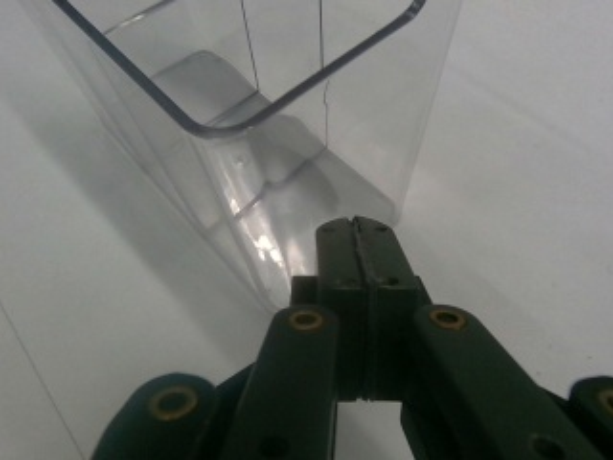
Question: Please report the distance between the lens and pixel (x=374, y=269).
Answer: ~8.4 cm

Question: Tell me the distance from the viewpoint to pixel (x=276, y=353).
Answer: ~6.4 cm

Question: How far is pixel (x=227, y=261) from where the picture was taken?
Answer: ~14.4 cm

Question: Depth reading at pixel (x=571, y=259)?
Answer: ~13.8 cm

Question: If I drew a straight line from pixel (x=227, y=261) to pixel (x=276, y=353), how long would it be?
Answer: ~8.4 cm

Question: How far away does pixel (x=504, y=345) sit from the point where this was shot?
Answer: ~12.6 cm

